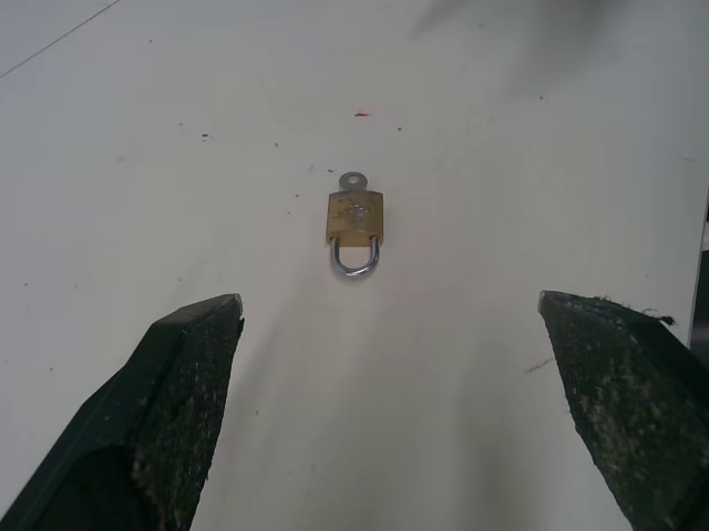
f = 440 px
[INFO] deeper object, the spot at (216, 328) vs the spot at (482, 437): The spot at (482, 437).
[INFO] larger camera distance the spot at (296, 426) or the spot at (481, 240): The spot at (481, 240).
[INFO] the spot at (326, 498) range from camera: 11.9 centimeters.
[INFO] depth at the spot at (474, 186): 17.8 centimeters.
